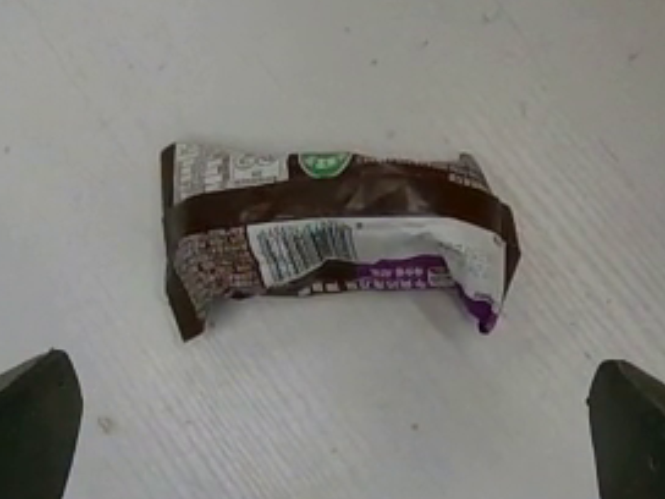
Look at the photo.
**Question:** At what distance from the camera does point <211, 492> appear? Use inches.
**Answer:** 12.1in

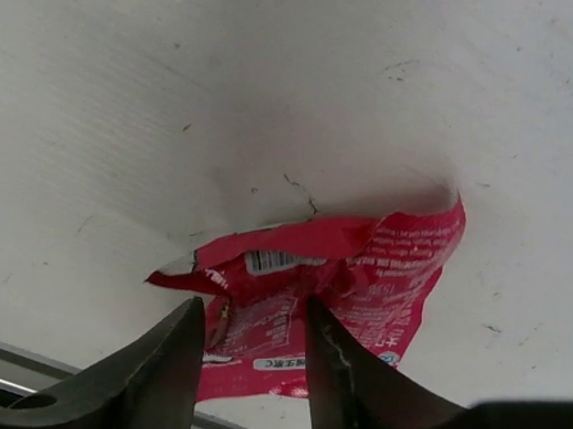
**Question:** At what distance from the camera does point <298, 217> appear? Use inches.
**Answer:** 5.5in

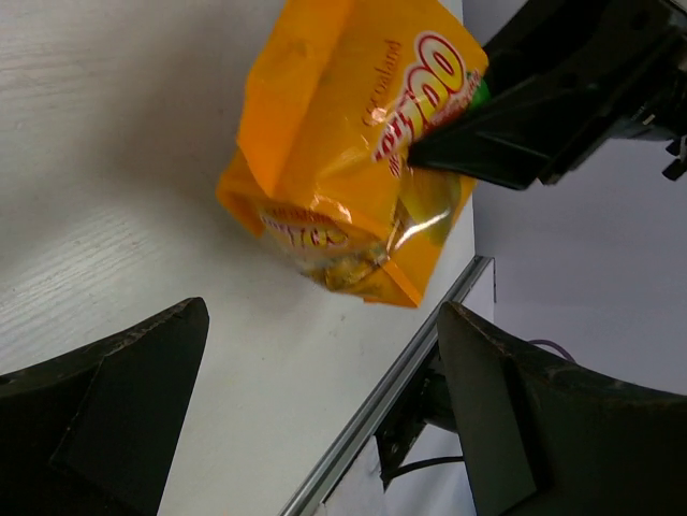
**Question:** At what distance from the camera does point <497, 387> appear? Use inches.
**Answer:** 3.7in

